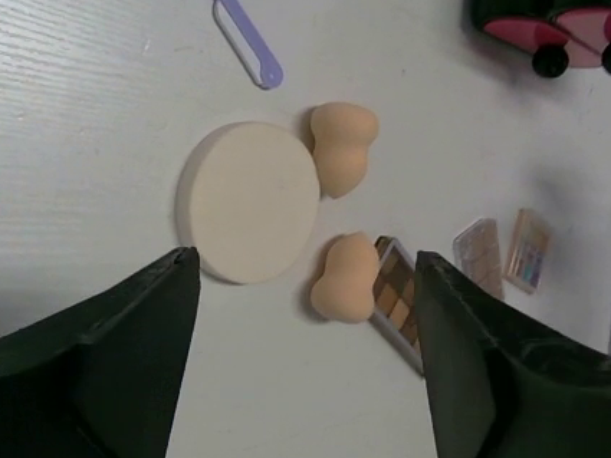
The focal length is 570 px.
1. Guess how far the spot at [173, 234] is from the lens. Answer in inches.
11.3
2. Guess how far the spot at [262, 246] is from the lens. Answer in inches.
12.3
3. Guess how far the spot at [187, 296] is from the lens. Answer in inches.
5.6
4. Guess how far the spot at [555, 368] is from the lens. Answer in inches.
2.9
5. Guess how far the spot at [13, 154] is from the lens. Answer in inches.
9.1
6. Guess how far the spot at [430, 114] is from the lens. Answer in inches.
16.6
